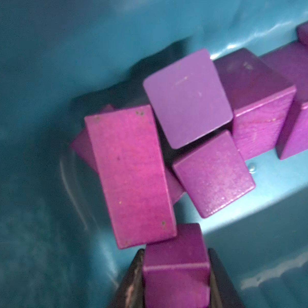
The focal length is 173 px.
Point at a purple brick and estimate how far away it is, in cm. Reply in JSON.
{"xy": [175, 256], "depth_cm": 7.1}
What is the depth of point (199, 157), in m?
0.070
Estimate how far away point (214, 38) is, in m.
0.082
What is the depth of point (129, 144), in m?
0.067
